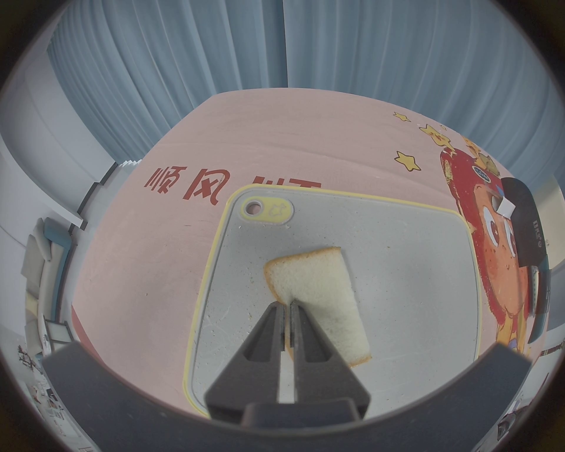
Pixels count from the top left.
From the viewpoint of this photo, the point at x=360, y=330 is 81 mm away.
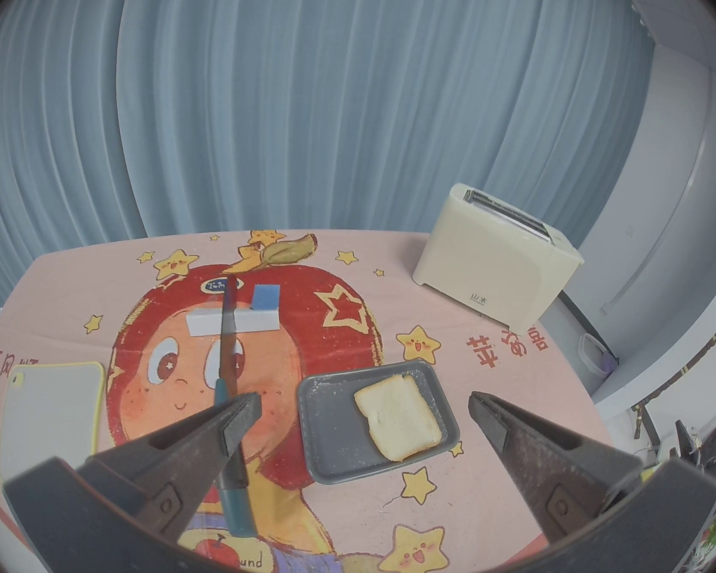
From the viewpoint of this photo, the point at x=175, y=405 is 178 mm away.
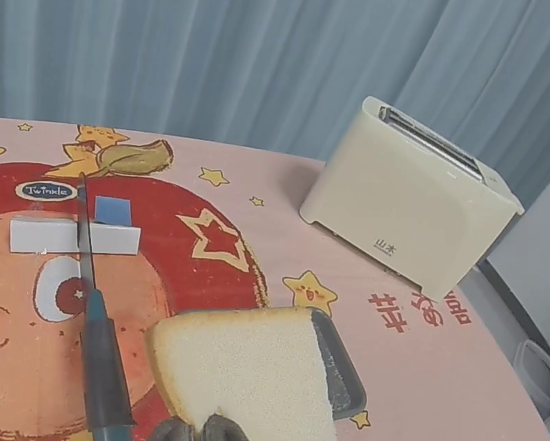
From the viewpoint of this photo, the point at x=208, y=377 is 83 mm away.
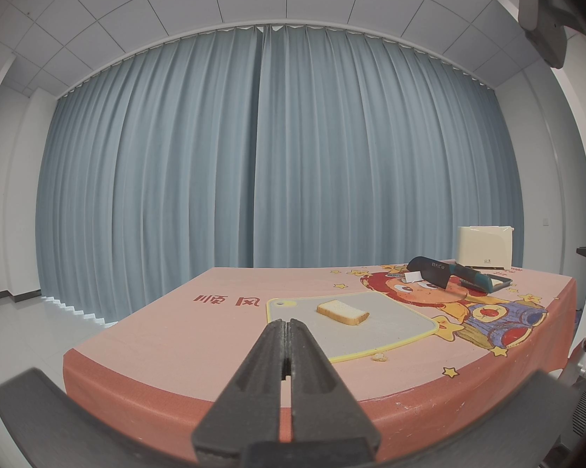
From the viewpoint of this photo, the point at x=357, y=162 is 1211 mm away.
